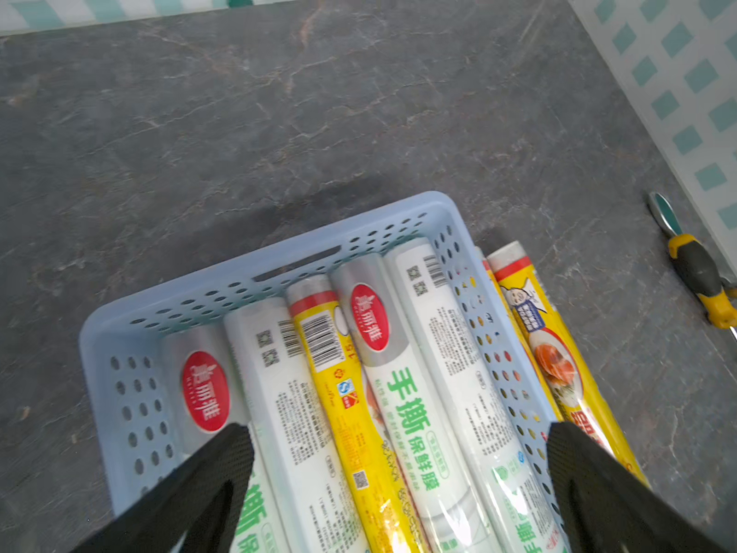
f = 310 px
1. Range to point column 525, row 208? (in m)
0.341 metres.
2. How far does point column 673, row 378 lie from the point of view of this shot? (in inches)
About 12.1 inches.
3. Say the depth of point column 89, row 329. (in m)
0.192 metres from the camera.
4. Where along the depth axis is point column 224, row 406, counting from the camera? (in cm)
About 22.4 centimetres from the camera.
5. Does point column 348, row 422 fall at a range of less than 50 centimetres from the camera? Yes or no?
yes
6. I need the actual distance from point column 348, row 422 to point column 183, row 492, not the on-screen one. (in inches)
It's about 6.7 inches.
